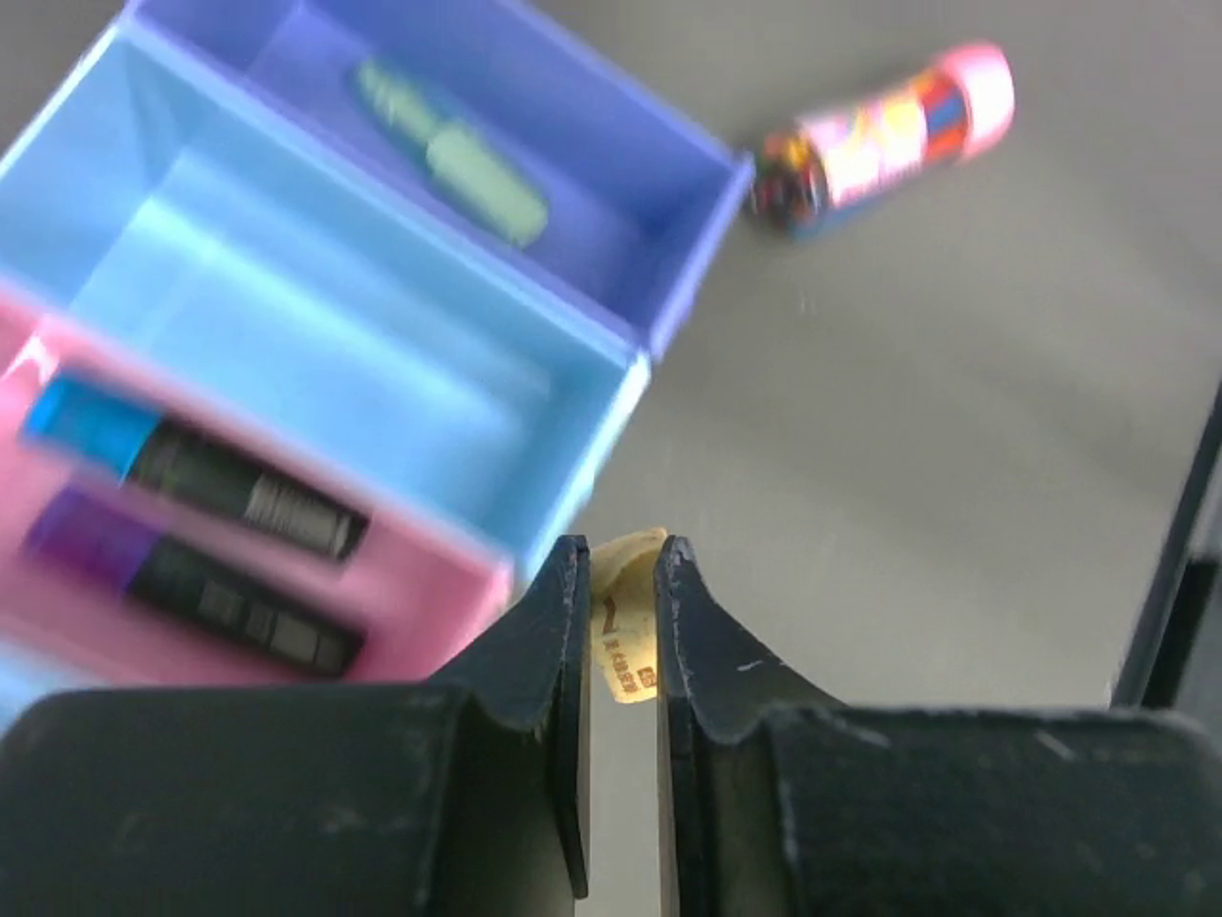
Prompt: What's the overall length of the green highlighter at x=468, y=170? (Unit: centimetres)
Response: roughly 8.8 cm

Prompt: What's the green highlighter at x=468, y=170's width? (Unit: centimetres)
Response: roughly 2.2 cm

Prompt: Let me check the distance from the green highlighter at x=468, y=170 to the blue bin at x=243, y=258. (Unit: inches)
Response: roughly 3.3 in

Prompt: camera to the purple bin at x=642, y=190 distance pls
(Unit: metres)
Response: roughly 0.277 m

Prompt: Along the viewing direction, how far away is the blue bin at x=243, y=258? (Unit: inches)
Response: roughly 10.1 in

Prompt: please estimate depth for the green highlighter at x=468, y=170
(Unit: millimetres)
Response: roughly 269 mm

